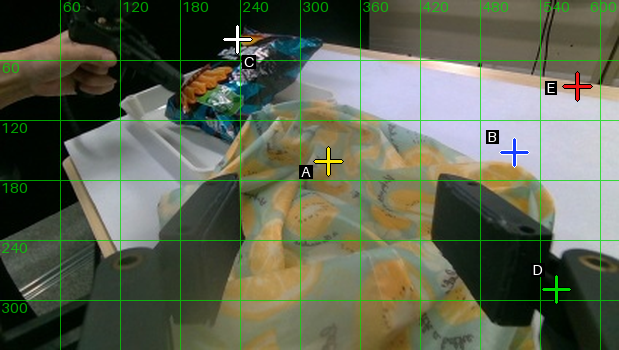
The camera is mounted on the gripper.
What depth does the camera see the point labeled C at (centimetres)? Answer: 45.5 cm.
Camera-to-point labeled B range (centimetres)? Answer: 32.4 cm.
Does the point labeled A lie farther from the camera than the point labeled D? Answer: Yes.
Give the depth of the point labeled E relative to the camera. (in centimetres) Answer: 40.7 cm.
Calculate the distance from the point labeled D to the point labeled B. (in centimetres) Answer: 31.2 cm.
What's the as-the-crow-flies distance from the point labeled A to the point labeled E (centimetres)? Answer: 37.6 cm.
